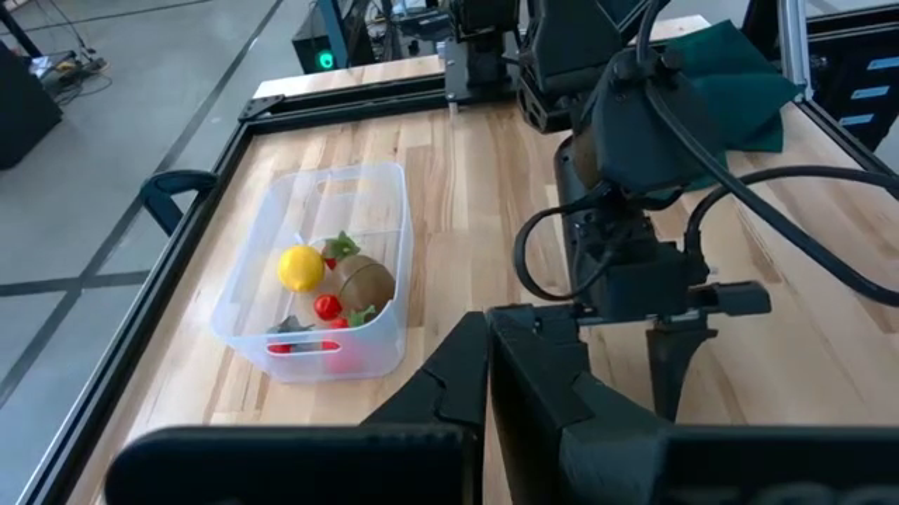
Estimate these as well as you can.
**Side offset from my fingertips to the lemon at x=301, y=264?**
15.2 cm to the left

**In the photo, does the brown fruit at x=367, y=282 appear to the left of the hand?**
yes

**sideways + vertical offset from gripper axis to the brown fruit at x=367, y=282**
8.6 cm to the left, then 10.2 cm down

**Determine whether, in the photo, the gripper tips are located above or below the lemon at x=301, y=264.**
below

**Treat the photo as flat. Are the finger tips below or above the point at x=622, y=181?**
below

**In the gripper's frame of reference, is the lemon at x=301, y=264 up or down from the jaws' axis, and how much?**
9.4 cm down

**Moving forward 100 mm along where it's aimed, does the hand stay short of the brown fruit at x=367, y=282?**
yes

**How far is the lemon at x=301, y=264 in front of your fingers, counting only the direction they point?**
~29.5 cm

